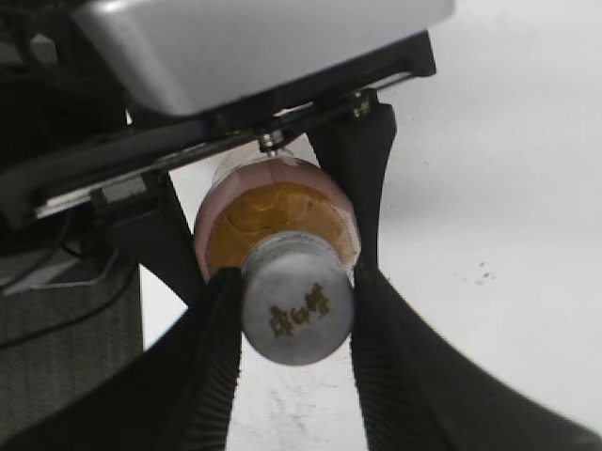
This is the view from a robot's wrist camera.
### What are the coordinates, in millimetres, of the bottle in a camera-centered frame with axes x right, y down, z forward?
-9, 3, 144

